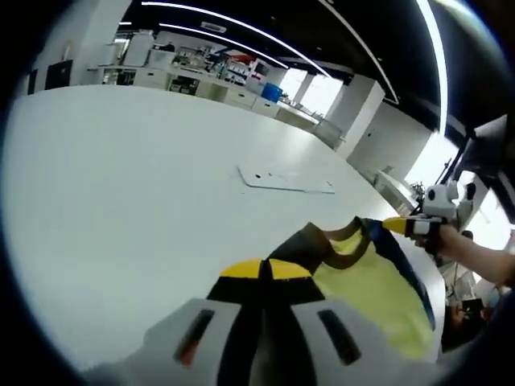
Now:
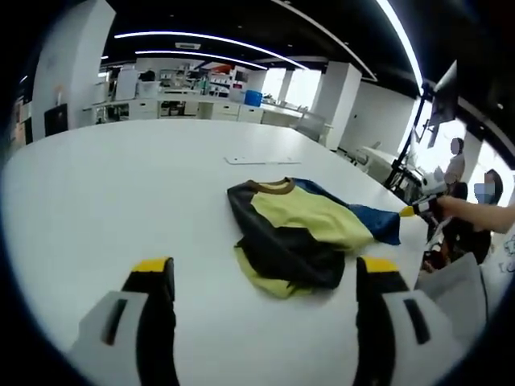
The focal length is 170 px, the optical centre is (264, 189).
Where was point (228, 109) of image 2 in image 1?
[242, 98]
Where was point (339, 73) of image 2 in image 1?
[362, 88]
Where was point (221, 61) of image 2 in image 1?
[243, 51]
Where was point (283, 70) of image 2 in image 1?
[304, 73]
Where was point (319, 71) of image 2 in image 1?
[340, 82]
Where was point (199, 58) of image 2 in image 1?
[222, 43]
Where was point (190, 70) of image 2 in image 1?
[210, 53]
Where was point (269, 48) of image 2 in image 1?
[297, 47]
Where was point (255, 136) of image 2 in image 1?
[278, 137]
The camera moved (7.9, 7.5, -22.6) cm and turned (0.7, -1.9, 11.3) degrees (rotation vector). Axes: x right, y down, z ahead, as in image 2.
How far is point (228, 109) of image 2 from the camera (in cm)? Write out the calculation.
In image 1: (242, 98)
Lens distortion: too large to triangulate
Depth by eye ~ 219.4 cm
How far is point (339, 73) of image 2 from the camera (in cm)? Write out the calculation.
In image 1: (362, 88)
Lens distortion: too large to triangulate
Depth by eye ~ 330.4 cm
